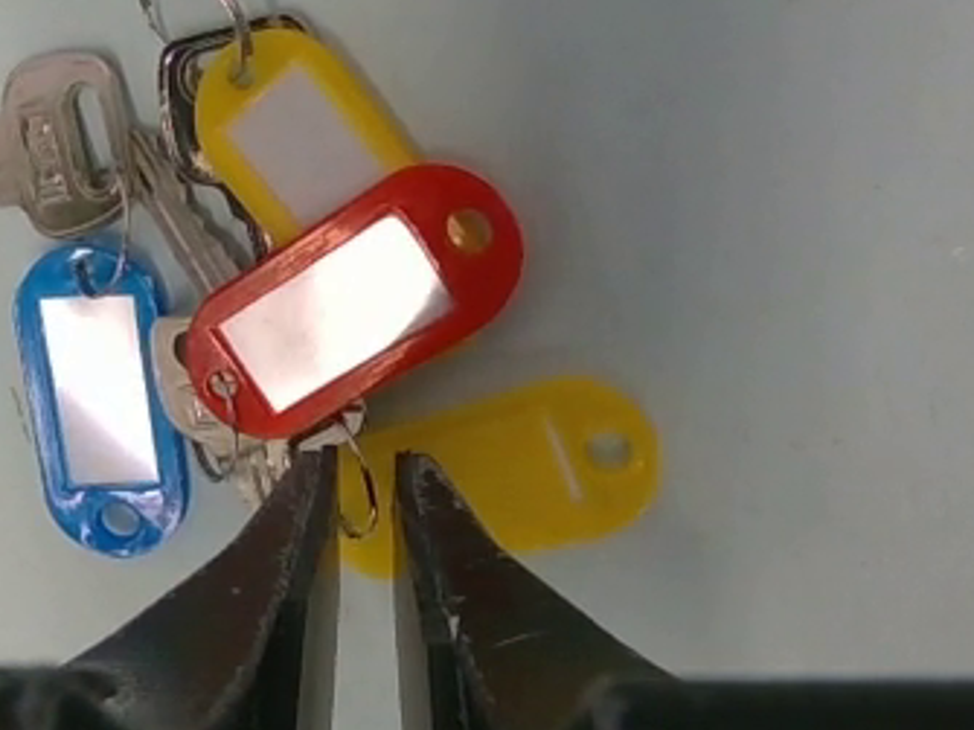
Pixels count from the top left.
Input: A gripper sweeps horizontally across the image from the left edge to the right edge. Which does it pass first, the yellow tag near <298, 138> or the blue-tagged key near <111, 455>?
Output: the blue-tagged key
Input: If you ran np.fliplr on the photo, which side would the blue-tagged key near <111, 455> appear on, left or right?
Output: right
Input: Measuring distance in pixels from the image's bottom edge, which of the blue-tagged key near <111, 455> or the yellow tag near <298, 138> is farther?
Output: the yellow tag
